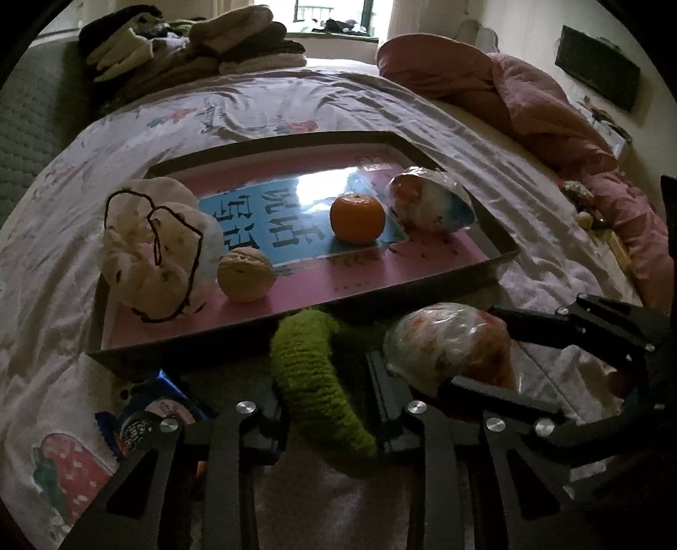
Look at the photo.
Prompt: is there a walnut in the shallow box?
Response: yes, there is

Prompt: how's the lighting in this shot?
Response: it's pretty dim, with some daylight coming from a window at the back and a bright glare in the middle.

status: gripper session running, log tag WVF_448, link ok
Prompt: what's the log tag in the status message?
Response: the log tag is WVF_448.

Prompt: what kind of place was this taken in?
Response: it looks like a bedroom, with everything laid out on a bed.

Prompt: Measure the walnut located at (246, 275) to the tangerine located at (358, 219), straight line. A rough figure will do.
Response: 83 mm

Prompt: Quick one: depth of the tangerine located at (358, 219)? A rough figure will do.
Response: 172 mm

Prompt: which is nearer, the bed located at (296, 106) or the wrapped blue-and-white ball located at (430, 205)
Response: The wrapped blue-and-white ball

